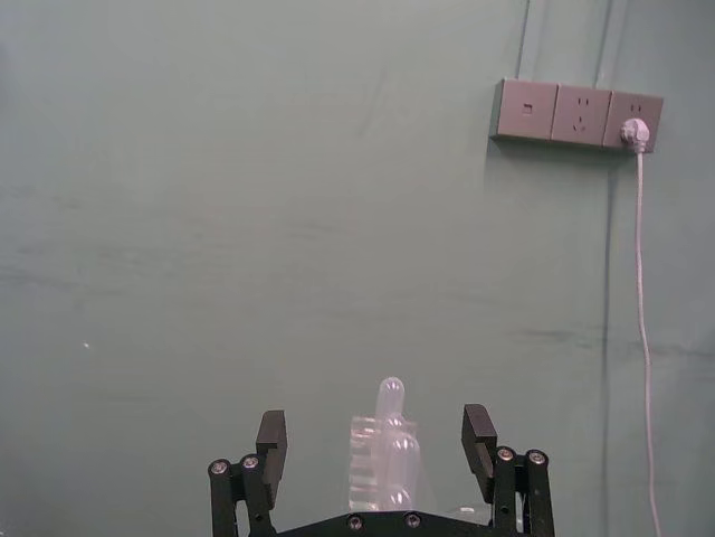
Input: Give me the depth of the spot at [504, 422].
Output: about 75.5 centimeters
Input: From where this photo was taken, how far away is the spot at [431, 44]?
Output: about 67.3 centimeters
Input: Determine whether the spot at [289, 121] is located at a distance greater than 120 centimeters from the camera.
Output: no
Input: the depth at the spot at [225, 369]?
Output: about 73.6 centimeters
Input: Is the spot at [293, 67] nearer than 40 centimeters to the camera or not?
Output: no
